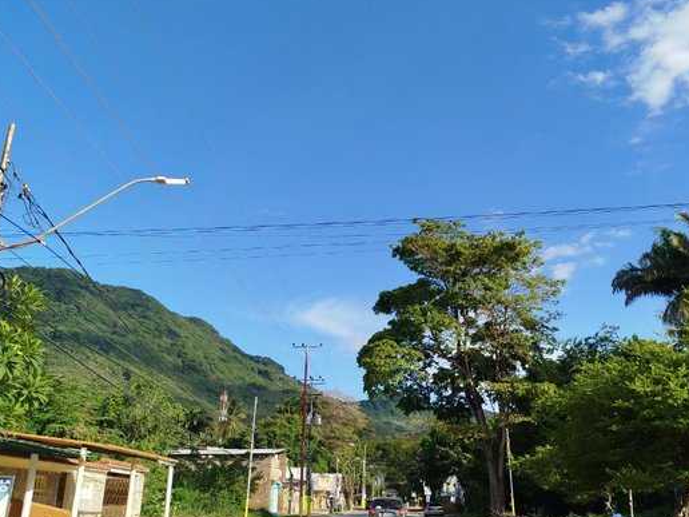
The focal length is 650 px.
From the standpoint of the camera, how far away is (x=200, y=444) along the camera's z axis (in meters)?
60.0

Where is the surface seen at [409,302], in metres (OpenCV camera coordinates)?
(4.14, 2.81, 41.12)

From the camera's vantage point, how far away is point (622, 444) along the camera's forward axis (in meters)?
11.7

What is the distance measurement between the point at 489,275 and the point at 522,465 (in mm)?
12152

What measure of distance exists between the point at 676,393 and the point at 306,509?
6717cm

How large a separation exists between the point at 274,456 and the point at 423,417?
83.0ft

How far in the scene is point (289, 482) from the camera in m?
73.5

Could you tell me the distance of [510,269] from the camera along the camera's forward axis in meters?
38.5

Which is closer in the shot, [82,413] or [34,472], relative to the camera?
[34,472]

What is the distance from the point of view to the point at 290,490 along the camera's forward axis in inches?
2864

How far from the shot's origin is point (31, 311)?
15.3m

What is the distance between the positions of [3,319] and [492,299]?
28498 millimetres

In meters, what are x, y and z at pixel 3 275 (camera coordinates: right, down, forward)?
(-7.15, 0.36, 13.68)

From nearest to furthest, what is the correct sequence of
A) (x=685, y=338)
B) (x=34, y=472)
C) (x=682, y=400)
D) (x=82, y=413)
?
(x=682, y=400) → (x=685, y=338) → (x=34, y=472) → (x=82, y=413)

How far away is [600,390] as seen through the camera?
11.9 m

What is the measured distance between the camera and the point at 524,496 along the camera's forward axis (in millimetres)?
41418

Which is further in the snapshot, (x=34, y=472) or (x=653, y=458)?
(x=34, y=472)

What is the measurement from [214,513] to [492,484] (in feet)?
68.0

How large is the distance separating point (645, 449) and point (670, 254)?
1080 inches

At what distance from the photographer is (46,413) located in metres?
30.1

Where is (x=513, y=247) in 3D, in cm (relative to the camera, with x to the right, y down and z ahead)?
(1003, -63, 3819)

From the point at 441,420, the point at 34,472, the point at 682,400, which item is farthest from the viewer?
the point at 441,420

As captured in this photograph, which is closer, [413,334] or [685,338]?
[685,338]
